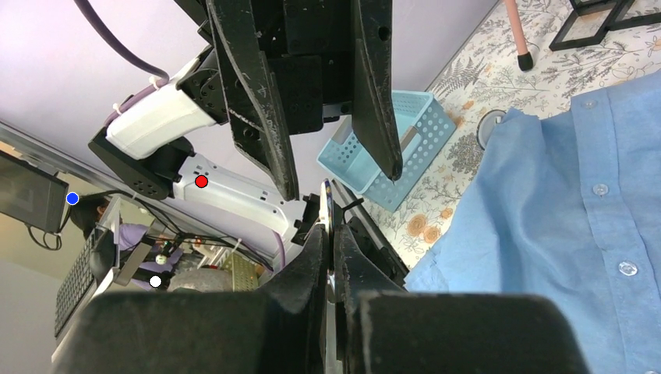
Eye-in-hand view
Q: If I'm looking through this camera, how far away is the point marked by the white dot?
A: 133.0 centimetres
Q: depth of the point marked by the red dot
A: 49.3 centimetres
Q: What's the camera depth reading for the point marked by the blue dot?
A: 73.0 centimetres
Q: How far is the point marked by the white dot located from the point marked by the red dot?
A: 105.1 centimetres
